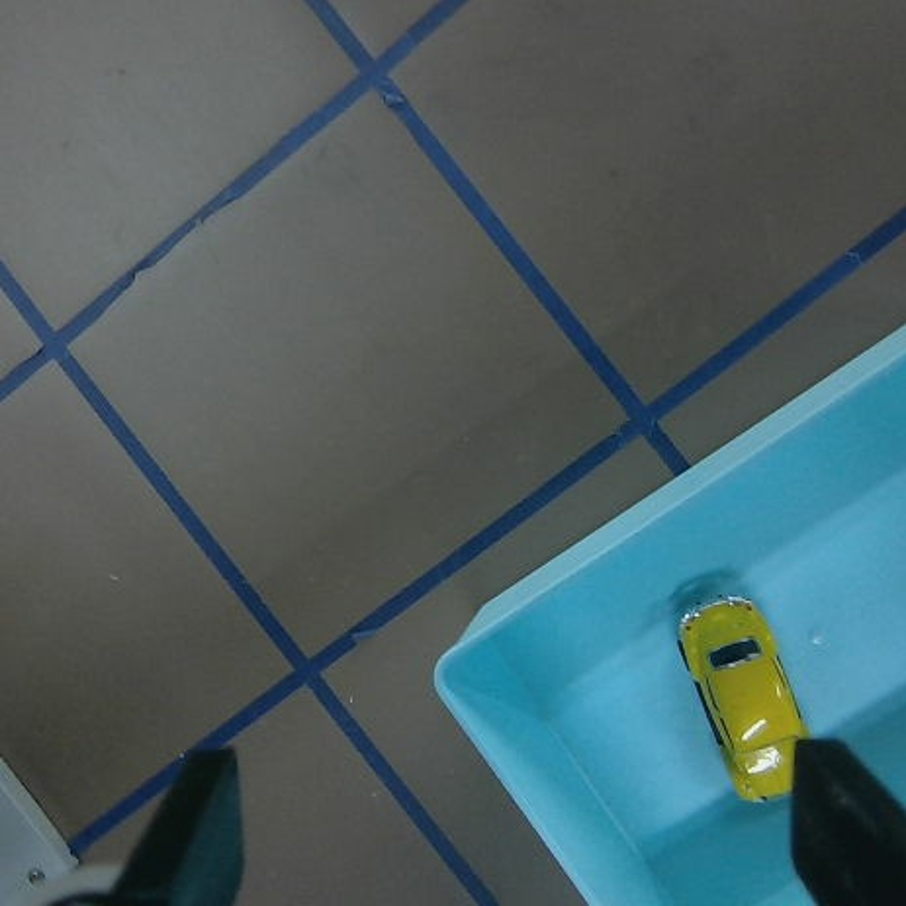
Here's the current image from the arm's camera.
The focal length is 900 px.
**Question:** Fingertips: closer than 26 centimetres to the car? Yes or no?
**Answer:** no

